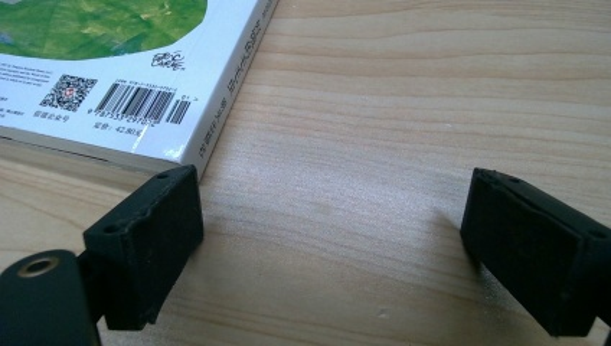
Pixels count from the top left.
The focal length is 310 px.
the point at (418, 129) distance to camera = 0.119 m
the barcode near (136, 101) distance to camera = 0.106 m
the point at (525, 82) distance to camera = 0.129 m
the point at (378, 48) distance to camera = 0.138 m
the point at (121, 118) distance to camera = 0.103 m
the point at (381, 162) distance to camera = 0.112 m
